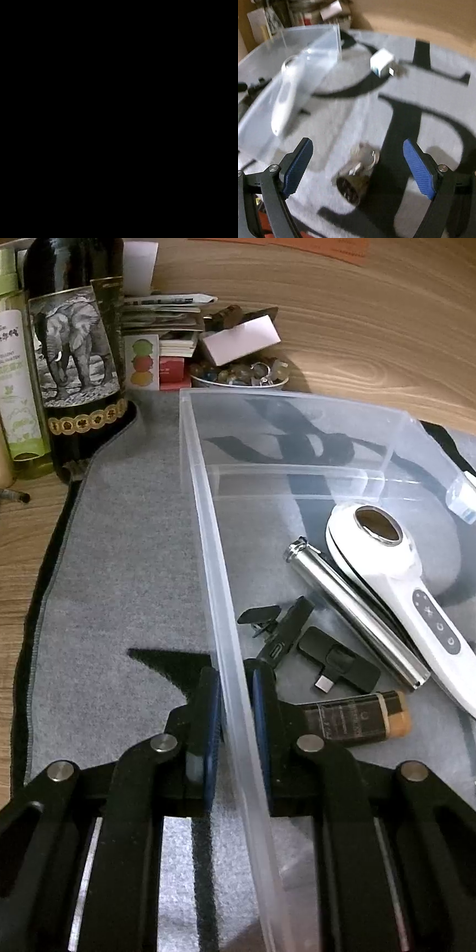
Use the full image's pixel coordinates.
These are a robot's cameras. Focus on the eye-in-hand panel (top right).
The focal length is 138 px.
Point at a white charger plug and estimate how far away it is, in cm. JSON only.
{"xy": [382, 63], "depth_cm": 22.2}
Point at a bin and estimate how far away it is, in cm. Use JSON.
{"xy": [314, 47], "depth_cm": 18.6}
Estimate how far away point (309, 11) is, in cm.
32.5
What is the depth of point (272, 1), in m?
0.24
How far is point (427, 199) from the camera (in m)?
0.11
